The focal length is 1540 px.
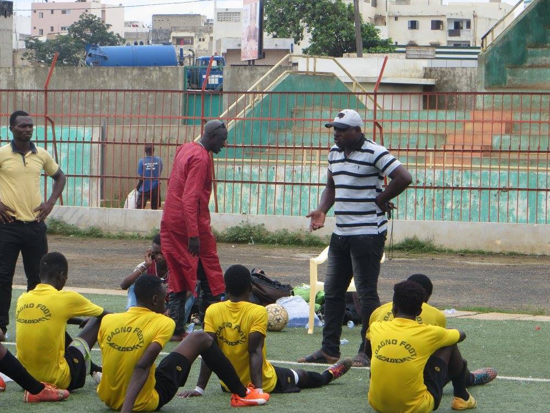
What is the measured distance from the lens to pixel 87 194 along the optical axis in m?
28.4

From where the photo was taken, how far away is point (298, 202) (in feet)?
88.4

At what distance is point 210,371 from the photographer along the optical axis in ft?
30.9

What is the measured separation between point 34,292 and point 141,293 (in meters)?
0.99

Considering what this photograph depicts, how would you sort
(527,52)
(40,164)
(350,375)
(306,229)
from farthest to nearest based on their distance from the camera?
(527,52)
(306,229)
(40,164)
(350,375)

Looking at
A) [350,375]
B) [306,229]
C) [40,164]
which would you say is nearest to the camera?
[350,375]

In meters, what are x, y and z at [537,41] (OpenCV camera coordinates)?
(7.02, -4.41, 41.36)

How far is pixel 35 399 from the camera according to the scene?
9.08m

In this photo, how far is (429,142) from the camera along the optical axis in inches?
1131

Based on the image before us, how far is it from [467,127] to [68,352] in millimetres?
19923

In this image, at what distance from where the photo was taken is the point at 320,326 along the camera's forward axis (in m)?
14.2

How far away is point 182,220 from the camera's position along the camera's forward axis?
41.6 feet

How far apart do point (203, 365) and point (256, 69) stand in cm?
4307

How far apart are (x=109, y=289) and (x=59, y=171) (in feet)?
15.1

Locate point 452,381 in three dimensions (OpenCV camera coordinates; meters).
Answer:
(1.06, 1.04, 9.20)

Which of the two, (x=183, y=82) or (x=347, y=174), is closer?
(x=347, y=174)

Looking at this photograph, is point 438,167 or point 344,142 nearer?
point 344,142

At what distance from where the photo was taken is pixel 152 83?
51865 millimetres

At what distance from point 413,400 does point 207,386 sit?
2.00 meters

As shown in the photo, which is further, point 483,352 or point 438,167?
point 438,167

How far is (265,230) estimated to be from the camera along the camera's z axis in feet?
85.3

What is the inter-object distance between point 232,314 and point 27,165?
3.93 m

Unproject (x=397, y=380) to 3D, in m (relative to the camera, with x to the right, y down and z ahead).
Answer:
(0.68, 0.96, 8.48)
